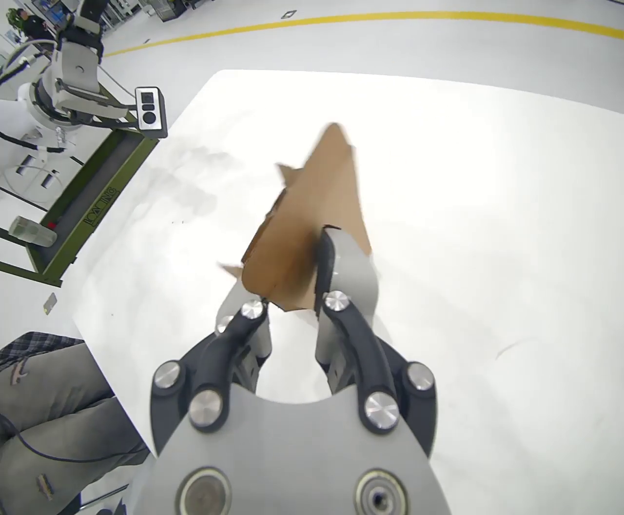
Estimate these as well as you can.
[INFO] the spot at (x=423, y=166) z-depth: 0.27m
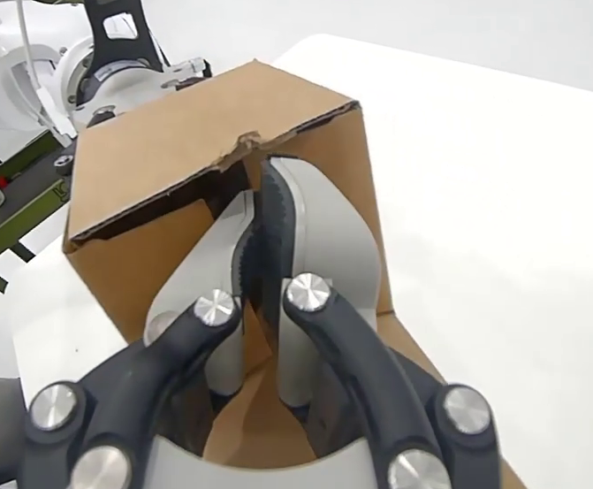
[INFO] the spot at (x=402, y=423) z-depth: 0.07m
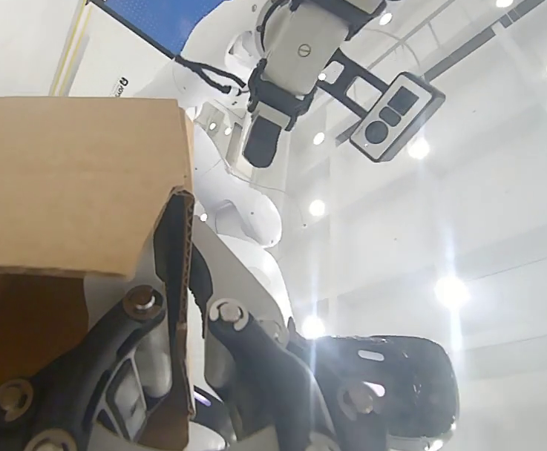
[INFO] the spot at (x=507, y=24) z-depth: 5.16m
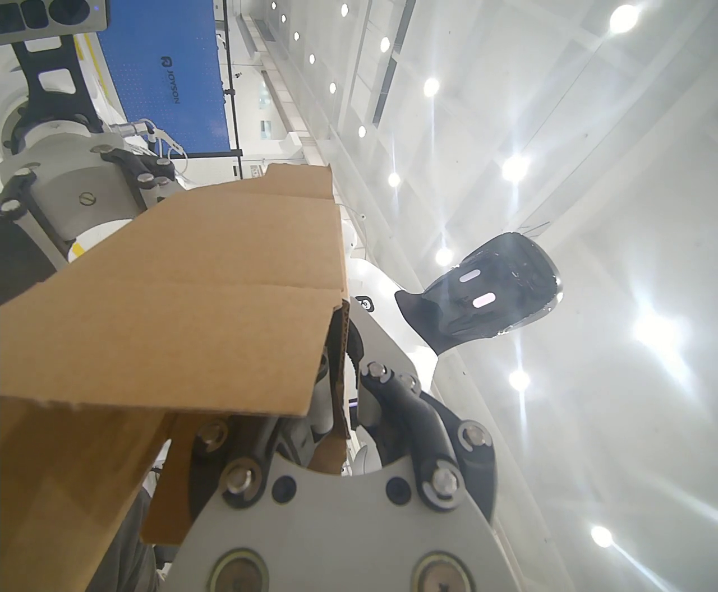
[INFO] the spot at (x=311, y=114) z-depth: 6.47m
